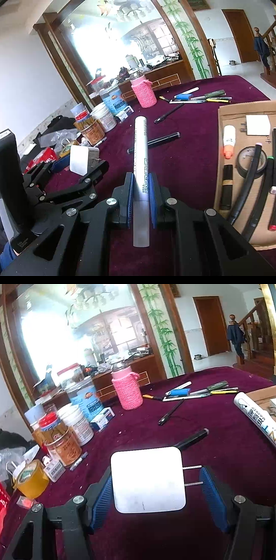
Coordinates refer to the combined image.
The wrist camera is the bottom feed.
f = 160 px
Let's figure out how wide the pink knitted bottle cover at x=127, y=392 is. I need it in metres. A rough figure will do. Answer in a sentence. The width of the pink knitted bottle cover at x=127, y=392 is 0.08 metres.
How far away from the viewer does the pink knitted bottle cover at x=127, y=392 sit (metres)? A rough figure will do. Answer in a sentence. The pink knitted bottle cover at x=127, y=392 sits 0.49 metres from the camera.
Work out how far the purple tablecloth at x=229, y=438 is from the pink knitted bottle cover at x=127, y=392. I need it in metres. A rough figure will do. Answer in a sentence. A string stretched from the purple tablecloth at x=229, y=438 to the pink knitted bottle cover at x=127, y=392 would measure 0.35 metres.
Can you tell me which is farther away, the purple tablecloth at x=229, y=438 or the white charger at x=148, y=480? Answer in a sentence. Comparing the purple tablecloth at x=229, y=438 with the white charger at x=148, y=480, the object at greater depth is the purple tablecloth.
